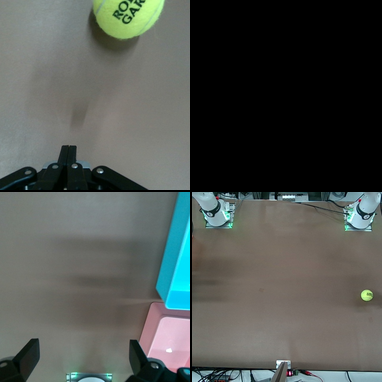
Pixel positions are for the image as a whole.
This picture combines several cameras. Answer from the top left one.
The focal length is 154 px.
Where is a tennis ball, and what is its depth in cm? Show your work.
Location: (128, 17)
Edge pixels: (96, 19), (157, 19)
Size in pixels = 157 - 96 = 61 px
True size ≈ 5.8 cm
Depth = focal length * true size / size in pixels = 154 * 5.8 / 61 = 14.6 cm
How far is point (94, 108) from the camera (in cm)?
20.3
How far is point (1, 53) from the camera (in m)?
0.17
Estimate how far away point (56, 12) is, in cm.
17.8
